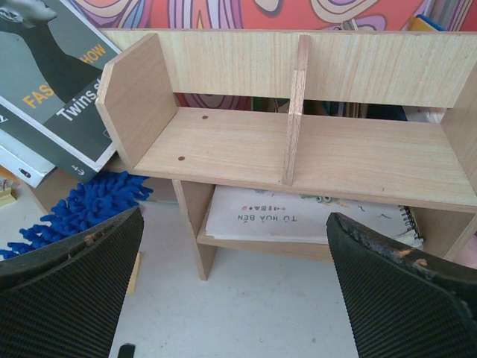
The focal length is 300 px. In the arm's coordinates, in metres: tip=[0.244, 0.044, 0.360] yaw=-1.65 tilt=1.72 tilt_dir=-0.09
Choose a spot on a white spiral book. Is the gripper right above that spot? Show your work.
White spiral book: at (242, 214)
Spot straight below the gripper: below the image
Gap right in the image: about -0.005 m
Gap up in the image: about 0.194 m
Image right, in the arm's axes = (cos(yaw), sin(yaw)) = (cos(-1.65), sin(-1.65)) = (-0.079, -0.997)
Image up, in the arm's axes = (-sin(yaw), cos(yaw)) = (0.997, -0.079)
Move = gap right * image right + gap up * image up = -0.005 * (-0.079, -0.997) + 0.194 * (0.997, -0.079) = (0.194, -0.010) m
Target = tip + move = (0.244, 0.044) + (0.194, -0.010) = (0.438, 0.034) m
Length of the move = sqrt(0.194^2 + (-0.010)^2) = 0.194 m
Lined up (within 0.02 m)? 0.194 >= 0.02, so no
